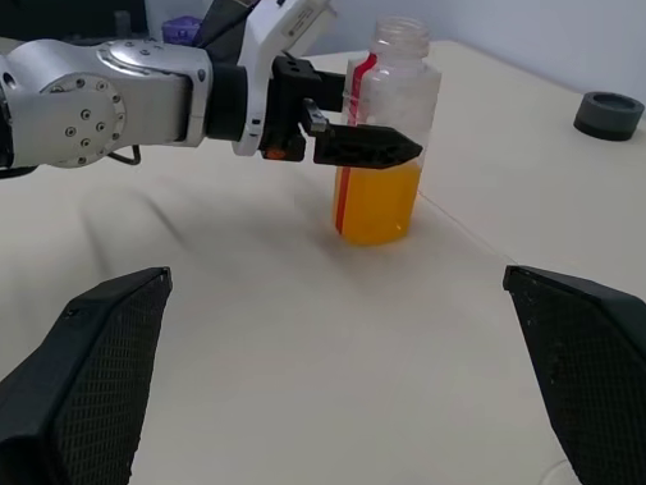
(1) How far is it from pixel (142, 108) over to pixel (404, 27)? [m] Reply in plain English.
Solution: A string stretched from pixel (142, 108) to pixel (404, 27) would measure 0.16 meters.
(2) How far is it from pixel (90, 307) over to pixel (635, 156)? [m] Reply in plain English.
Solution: A string stretched from pixel (90, 307) to pixel (635, 156) would measure 0.62 meters.
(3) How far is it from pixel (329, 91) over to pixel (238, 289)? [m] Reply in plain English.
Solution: A string stretched from pixel (329, 91) to pixel (238, 289) would measure 0.14 meters.
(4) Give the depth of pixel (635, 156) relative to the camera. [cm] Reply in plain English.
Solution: Pixel (635, 156) appears at a camera distance of 56 centimeters.
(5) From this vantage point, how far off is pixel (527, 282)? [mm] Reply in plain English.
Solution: From where the picture was taken, pixel (527, 282) is about 99 millimeters away.
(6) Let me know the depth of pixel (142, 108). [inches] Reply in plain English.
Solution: In this image, the depth of pixel (142, 108) is roughly 11 inches.
